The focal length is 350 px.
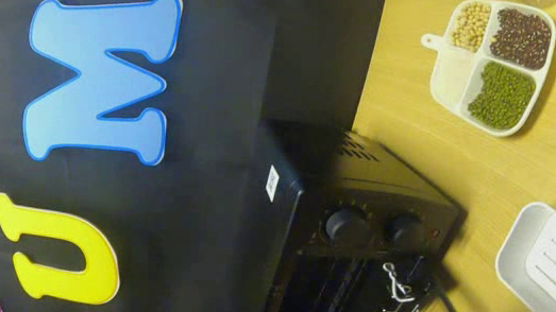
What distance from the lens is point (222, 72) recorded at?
1.819 feet

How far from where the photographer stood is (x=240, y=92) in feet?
1.867

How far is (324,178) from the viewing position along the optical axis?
291 mm

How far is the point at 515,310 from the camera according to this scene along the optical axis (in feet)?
0.716

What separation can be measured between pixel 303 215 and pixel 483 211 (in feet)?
0.613

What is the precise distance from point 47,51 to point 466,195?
27.40 inches

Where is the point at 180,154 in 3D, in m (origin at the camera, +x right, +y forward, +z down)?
(-0.176, 0.599, -0.007)

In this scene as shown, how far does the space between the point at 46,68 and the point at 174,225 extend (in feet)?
1.456

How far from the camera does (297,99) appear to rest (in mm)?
575

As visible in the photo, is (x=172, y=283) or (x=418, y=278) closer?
(x=418, y=278)

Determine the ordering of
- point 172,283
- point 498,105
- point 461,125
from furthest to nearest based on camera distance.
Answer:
point 172,283
point 461,125
point 498,105

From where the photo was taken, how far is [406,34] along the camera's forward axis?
45.7 centimetres

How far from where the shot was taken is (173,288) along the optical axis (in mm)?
687

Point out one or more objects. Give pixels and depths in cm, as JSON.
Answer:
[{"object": "oven", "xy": [361, 210], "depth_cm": 28.6}]

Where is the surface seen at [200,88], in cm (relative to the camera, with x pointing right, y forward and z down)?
(-12.8, 56.1, -13.5)

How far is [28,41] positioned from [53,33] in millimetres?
62

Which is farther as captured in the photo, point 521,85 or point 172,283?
point 172,283

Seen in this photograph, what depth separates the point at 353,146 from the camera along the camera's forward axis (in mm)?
424
